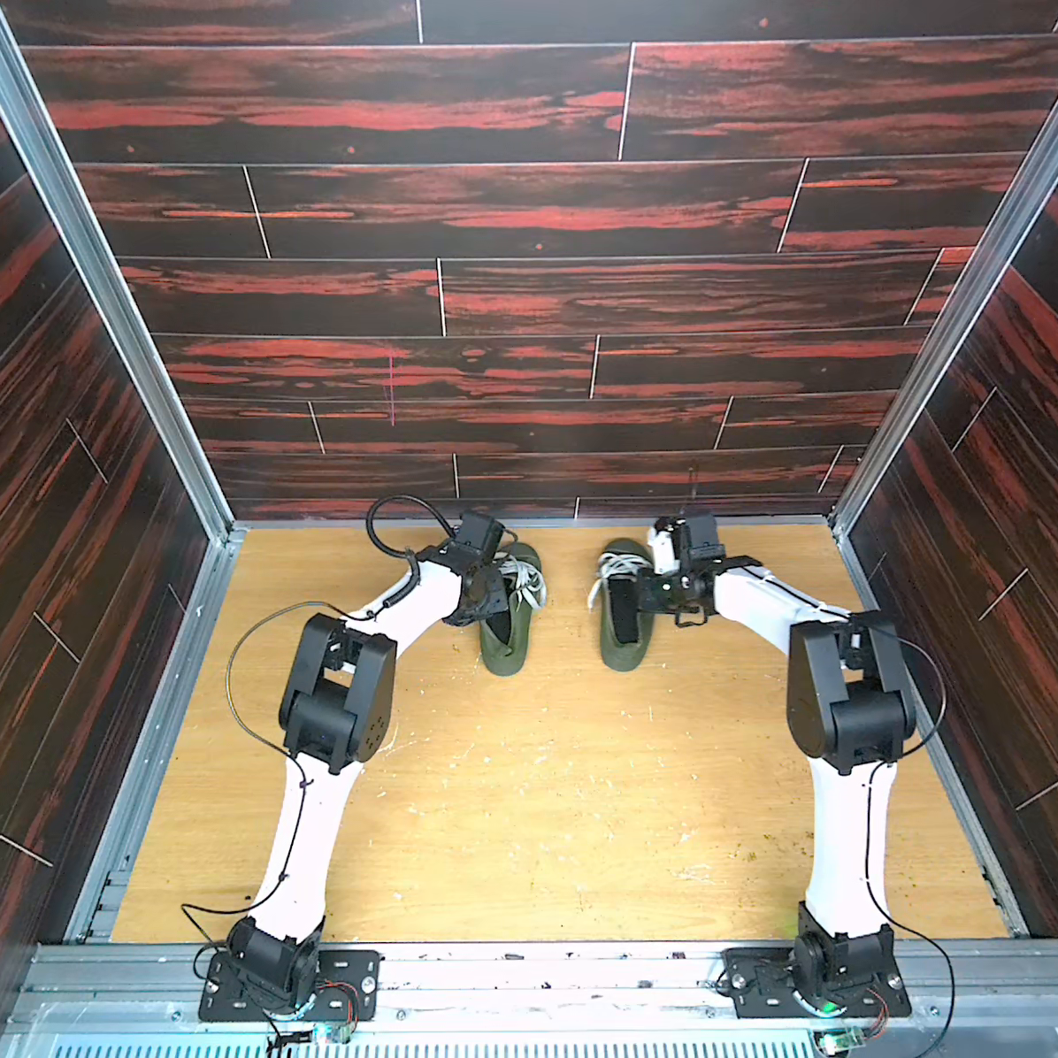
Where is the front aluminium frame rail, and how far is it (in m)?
(439, 1000), 0.752 m
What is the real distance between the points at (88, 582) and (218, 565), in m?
0.352
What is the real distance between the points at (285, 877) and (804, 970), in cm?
54.4
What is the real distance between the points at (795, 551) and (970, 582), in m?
0.305
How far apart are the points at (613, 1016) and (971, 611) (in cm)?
72.8
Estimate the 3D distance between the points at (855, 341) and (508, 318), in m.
0.518
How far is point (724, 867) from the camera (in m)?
0.841
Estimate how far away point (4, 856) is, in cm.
73.0
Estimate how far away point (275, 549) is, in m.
1.199
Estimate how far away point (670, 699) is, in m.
0.999
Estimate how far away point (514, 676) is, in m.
1.013
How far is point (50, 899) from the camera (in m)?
0.800
